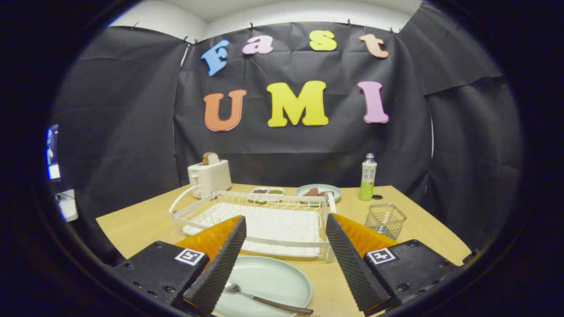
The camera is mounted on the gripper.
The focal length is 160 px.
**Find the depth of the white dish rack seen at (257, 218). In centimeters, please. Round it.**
47 cm

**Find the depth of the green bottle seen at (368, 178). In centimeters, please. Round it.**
57 cm

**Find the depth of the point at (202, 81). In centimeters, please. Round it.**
93 cm

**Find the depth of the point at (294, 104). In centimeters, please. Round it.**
88 cm

